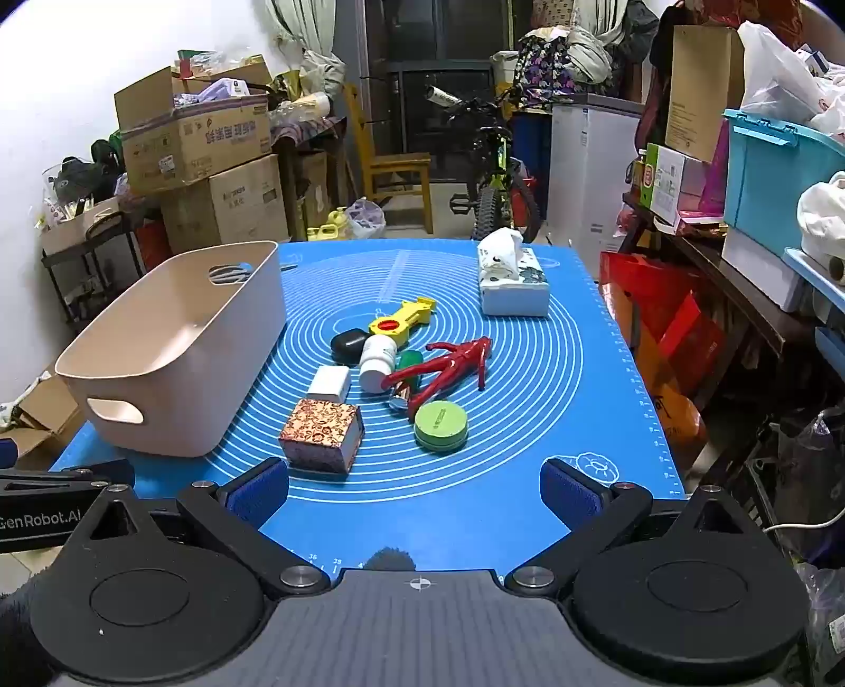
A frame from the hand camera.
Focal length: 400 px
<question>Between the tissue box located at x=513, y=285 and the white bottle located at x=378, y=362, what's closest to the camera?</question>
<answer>The white bottle is closer.</answer>
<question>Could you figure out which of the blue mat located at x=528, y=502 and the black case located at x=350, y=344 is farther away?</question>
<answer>The black case lies farther out.</answer>
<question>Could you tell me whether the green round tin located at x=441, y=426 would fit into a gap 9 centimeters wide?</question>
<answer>yes</answer>
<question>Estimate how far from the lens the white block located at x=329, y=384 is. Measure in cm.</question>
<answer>The depth is 39.2 centimeters.</answer>
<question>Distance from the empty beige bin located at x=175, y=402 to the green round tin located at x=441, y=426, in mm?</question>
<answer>Roughly 236 millimeters.</answer>
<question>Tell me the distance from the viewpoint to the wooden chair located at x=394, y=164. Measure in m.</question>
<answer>Roughly 1.936 meters.</answer>
